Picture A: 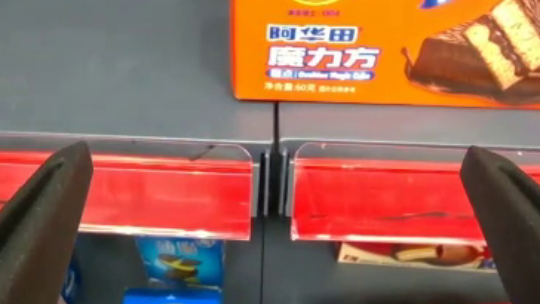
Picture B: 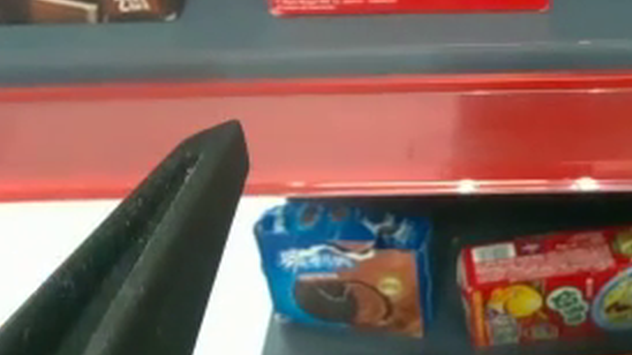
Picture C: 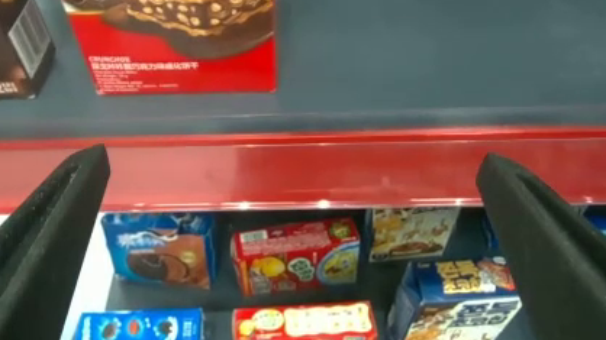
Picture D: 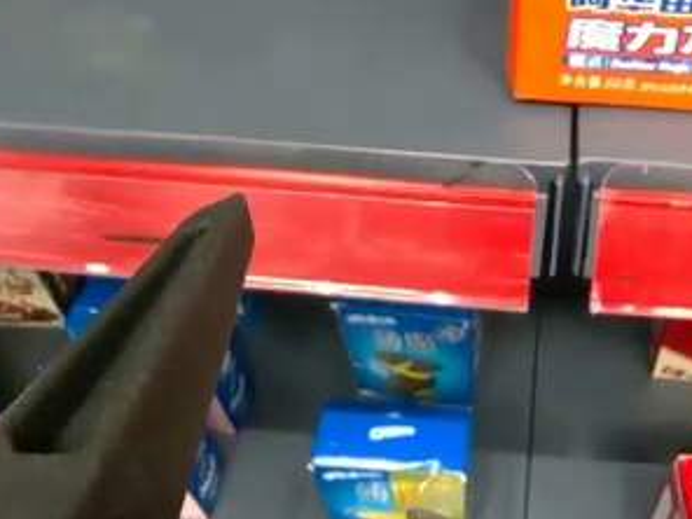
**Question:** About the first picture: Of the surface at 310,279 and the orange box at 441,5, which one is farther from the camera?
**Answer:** surface at 310,279

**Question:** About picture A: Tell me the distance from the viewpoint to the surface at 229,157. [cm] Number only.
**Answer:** 22.0

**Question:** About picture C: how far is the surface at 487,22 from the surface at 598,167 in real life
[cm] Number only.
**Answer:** 10.6

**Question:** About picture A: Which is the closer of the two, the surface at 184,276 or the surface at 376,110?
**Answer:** surface at 376,110

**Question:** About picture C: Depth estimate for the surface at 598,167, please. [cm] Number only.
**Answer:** 24.8

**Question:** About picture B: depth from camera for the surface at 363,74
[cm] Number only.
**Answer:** 24.6

